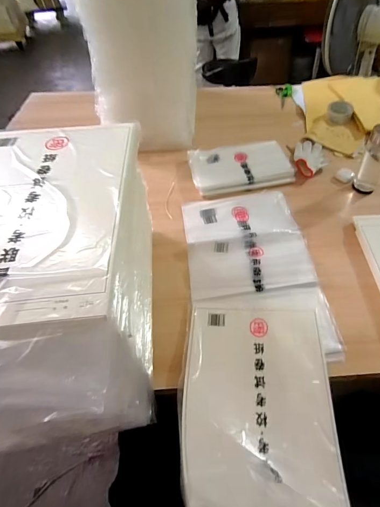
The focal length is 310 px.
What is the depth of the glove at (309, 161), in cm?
97.8
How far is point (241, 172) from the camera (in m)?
0.939
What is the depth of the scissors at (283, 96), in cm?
129.3
